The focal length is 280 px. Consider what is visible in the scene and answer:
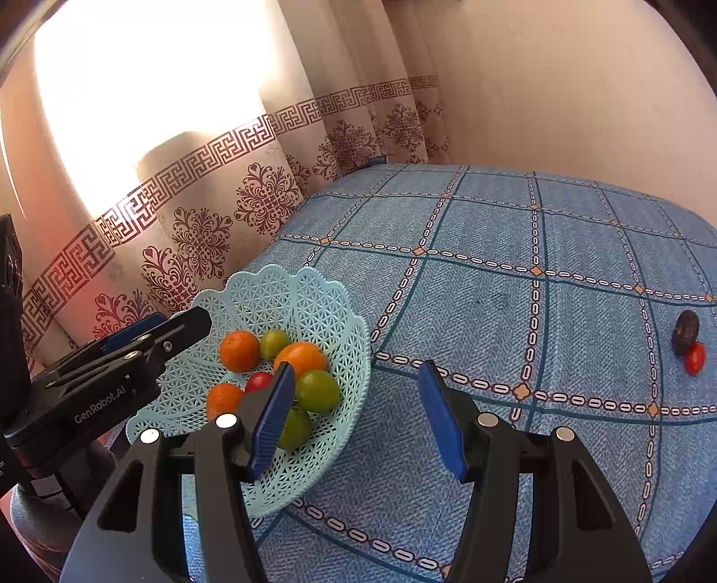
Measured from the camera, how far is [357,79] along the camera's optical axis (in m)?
0.484

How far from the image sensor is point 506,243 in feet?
0.876

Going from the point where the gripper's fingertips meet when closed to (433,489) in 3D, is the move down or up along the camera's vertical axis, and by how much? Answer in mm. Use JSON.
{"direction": "down", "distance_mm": 83}

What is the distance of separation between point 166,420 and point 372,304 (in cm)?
22.3

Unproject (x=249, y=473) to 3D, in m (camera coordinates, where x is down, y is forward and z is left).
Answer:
(0.049, 0.060, 0.029)

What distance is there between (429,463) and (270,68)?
0.594 metres

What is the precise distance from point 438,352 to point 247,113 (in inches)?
16.92

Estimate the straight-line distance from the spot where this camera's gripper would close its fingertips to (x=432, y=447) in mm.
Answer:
83

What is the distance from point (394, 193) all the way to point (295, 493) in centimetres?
40.2

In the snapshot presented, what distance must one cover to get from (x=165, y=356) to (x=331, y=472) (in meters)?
0.125

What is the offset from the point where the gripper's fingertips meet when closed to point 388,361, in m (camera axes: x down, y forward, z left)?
(0.014, 0.080, -0.024)

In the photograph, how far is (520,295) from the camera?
0.219 meters

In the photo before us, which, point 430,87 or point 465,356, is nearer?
point 465,356

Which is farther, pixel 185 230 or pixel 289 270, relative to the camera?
pixel 185 230

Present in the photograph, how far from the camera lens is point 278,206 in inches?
17.76

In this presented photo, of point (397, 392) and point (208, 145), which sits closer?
point (397, 392)

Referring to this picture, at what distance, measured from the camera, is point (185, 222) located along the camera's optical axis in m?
0.379

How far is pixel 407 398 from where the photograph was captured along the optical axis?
18.2cm

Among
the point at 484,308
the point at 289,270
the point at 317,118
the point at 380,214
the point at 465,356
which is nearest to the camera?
the point at 465,356

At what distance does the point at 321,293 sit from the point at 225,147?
1.065 feet

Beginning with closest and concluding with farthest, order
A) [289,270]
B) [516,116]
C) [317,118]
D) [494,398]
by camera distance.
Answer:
1. [494,398]
2. [289,270]
3. [317,118]
4. [516,116]

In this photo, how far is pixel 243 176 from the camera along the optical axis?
39.5 centimetres

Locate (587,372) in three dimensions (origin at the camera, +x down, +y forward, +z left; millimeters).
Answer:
(58, 148, -175)

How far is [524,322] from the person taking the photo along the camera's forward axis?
7.85 inches

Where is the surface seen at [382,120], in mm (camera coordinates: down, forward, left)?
(-496, 669, -74)

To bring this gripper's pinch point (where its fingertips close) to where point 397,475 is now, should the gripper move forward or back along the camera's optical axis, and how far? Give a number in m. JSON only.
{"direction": "forward", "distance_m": 0.019}

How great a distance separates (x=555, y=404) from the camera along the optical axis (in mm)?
143
